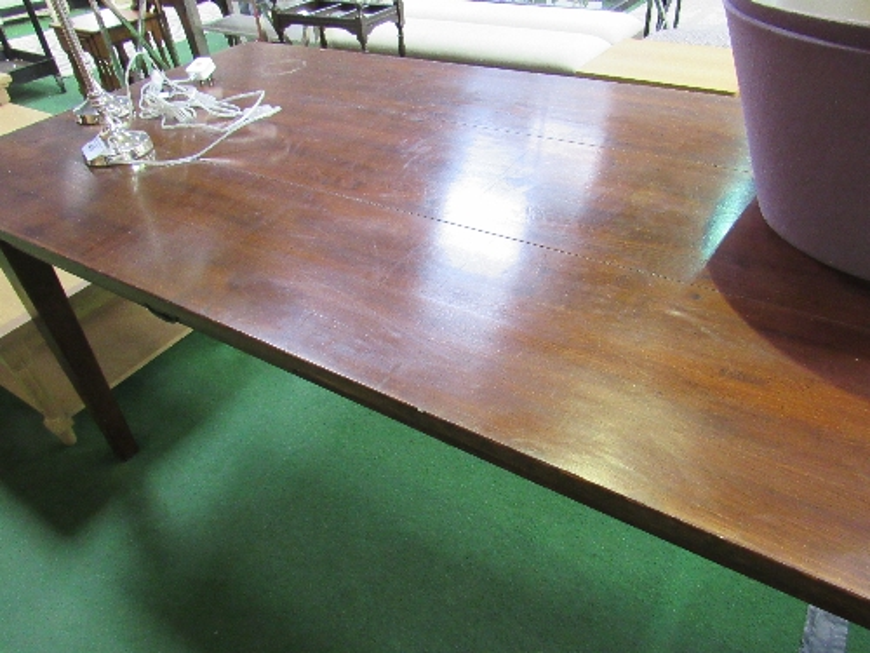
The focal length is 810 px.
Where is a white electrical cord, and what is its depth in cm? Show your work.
Pixel: (188, 107)
Endpoints: (127, 94), (277, 112)
Size in the image = √((277 − 127)² + (112 − 94)²) = 151 px
Real size ≈ 36.0 cm
Depth = focal length × real size ÷ size in the image = 810 × 36.0 ÷ 151 = 193.1 cm
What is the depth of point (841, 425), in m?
1.10
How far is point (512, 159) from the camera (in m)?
1.63
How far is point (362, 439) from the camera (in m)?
2.29
